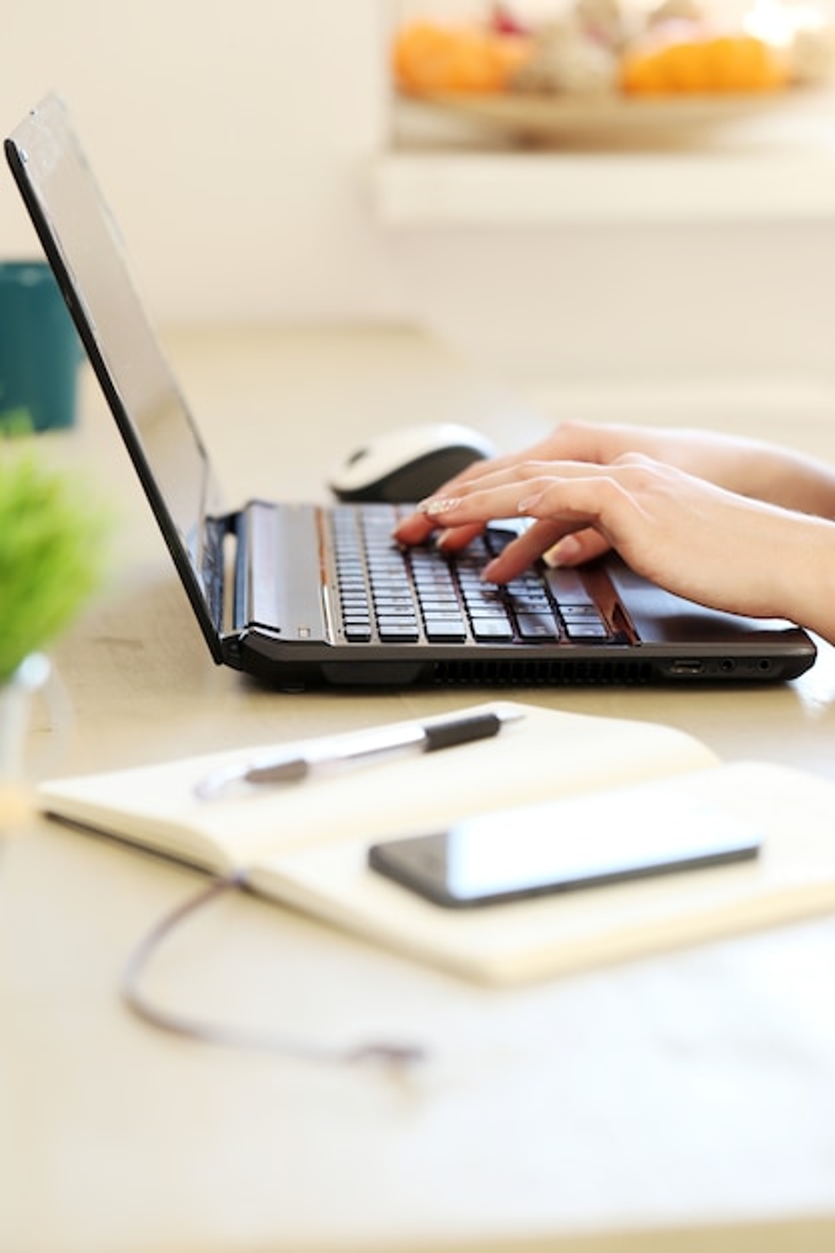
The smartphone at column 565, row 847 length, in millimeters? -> My estimate is 125 millimeters.
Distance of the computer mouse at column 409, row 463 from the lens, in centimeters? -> I'd estimate 152.6 centimeters.
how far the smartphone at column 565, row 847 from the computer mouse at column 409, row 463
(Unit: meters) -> ~0.575 meters
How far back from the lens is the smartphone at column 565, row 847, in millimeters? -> Around 976 millimeters.
